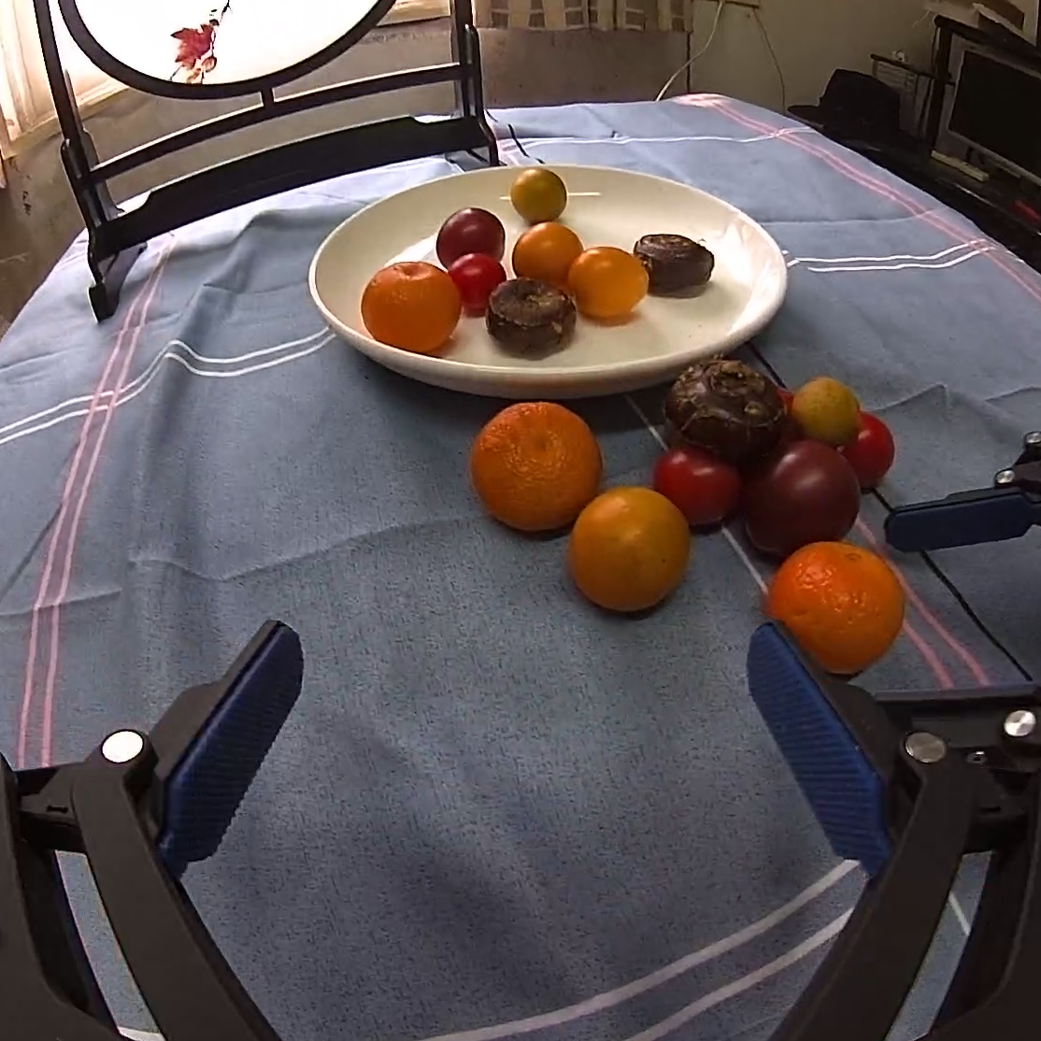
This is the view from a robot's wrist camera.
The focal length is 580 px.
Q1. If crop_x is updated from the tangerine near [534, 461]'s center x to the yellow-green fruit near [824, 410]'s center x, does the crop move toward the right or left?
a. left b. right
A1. b

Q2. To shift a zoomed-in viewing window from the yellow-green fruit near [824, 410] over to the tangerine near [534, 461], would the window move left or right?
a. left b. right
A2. a

